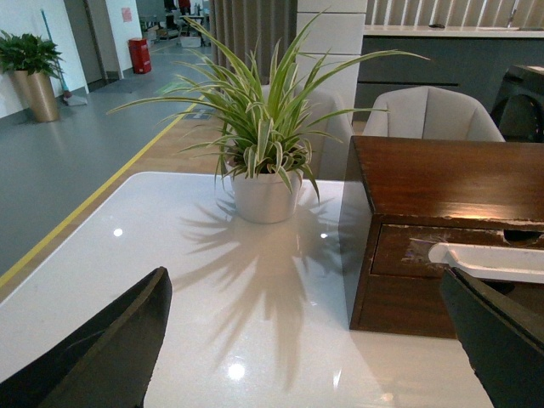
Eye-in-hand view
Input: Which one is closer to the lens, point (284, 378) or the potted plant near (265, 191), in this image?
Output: Point (284, 378)
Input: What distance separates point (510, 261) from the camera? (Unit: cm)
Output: 39.3 centimeters
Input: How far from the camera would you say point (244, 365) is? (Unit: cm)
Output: 45.7 centimeters
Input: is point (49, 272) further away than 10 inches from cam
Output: Yes
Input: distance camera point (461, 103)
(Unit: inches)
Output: 43.4 inches
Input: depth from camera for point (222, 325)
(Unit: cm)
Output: 51.5 centimeters
